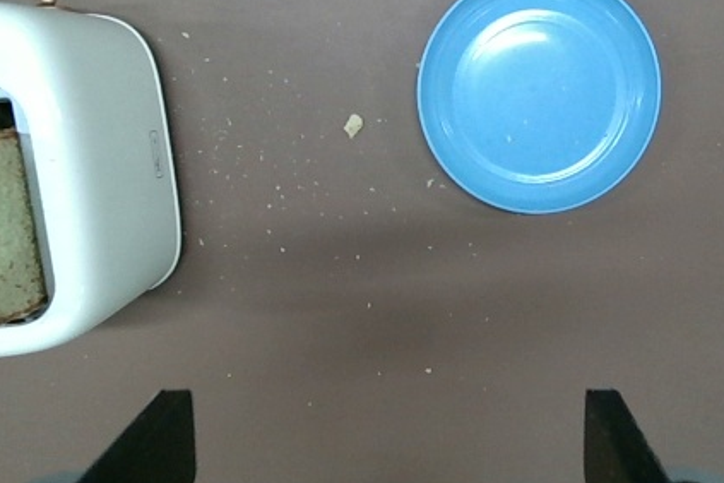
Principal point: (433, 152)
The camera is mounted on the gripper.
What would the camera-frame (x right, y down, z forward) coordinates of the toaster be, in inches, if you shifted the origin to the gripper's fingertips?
(-8.7, -4.3, 9.6)

